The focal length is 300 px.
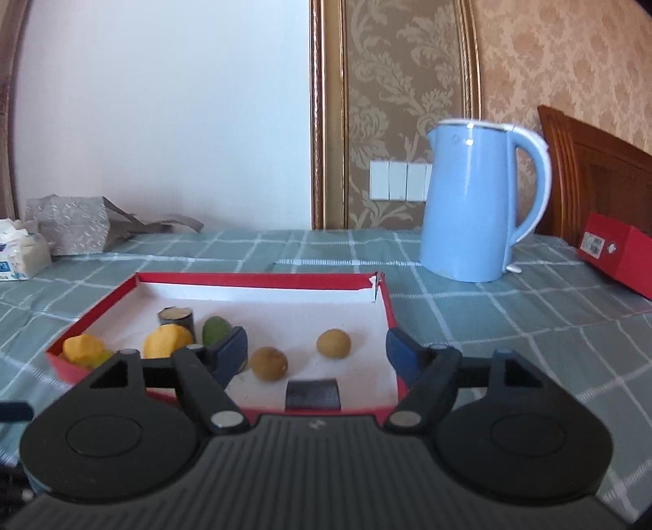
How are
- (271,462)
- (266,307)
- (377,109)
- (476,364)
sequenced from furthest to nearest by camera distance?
(377,109), (266,307), (476,364), (271,462)

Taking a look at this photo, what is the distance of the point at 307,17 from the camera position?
623mm

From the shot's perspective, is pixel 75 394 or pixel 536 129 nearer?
pixel 75 394

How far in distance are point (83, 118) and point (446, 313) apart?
3.746 ft

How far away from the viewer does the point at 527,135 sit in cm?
32.6

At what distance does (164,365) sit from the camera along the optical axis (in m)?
0.082

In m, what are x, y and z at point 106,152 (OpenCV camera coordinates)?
(-0.667, -0.335, 0.757)

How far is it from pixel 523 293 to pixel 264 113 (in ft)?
2.322

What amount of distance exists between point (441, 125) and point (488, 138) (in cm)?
7.8

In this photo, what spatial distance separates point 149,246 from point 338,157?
45.8cm

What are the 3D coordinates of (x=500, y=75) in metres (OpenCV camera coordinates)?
(0.512, -0.507, 0.615)

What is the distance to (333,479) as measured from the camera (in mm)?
41

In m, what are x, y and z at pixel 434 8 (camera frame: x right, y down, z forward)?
(0.298, -0.625, 0.525)

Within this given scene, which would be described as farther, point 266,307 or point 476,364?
point 266,307

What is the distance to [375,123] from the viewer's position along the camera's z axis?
2.105 feet

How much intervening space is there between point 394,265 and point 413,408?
0.428 meters

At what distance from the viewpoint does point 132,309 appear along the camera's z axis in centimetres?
33.5

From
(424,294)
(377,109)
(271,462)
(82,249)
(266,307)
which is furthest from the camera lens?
(377,109)

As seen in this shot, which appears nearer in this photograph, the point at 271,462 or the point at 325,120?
the point at 271,462

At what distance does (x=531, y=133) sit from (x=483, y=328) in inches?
11.08

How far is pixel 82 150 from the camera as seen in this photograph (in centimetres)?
75.2

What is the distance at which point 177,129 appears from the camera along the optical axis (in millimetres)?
738

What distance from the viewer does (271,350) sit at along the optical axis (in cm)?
23.9
